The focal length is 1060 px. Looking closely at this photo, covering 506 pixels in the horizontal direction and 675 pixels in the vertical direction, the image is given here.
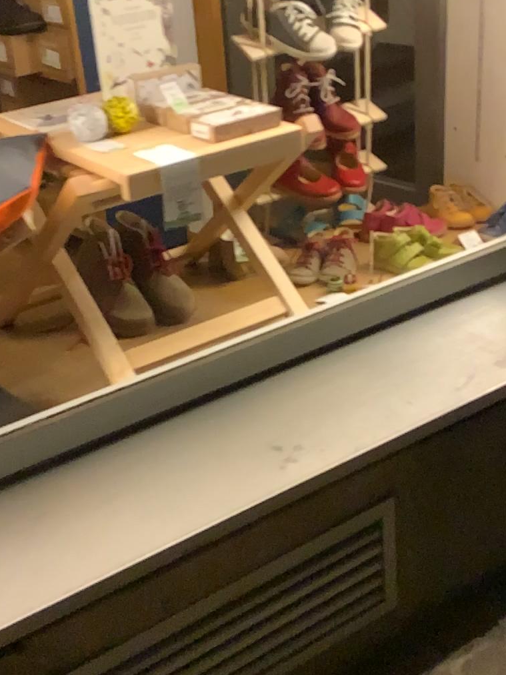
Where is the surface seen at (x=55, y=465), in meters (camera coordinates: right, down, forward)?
(-0.31, 0.20, 1.62)

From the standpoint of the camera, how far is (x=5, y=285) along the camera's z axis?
2.06m

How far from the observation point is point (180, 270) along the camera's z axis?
2273 mm

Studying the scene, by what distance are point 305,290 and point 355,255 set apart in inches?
7.7

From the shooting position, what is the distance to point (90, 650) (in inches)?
56.2

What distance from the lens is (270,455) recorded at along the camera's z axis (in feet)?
5.26

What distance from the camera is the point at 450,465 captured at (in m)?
1.76

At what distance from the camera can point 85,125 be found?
1.79 meters

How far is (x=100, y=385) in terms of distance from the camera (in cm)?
175

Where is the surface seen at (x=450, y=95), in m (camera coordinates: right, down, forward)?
(0.46, -0.56, 2.46)

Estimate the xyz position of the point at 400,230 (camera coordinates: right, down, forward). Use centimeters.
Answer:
(33, -24, 234)

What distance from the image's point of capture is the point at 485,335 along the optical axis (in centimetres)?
192

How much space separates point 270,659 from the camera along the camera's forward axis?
1666 mm
